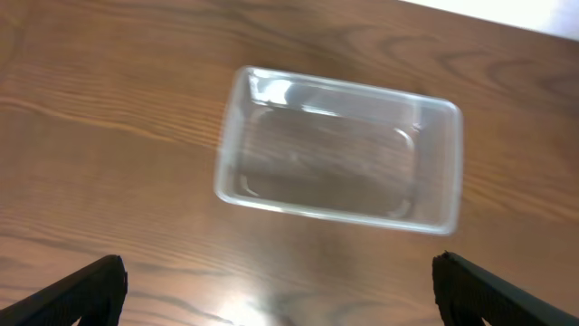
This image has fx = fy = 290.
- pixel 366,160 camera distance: 495 mm
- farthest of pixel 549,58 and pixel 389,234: pixel 549,58
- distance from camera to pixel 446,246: 482 mm
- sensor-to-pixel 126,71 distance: 490 mm
